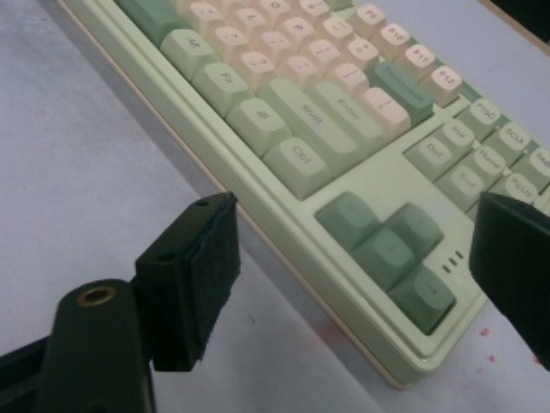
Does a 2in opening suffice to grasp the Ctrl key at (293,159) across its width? yep
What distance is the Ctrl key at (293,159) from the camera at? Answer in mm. 140
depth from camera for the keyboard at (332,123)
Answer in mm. 158
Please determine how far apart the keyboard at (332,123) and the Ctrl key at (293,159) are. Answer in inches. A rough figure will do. 1
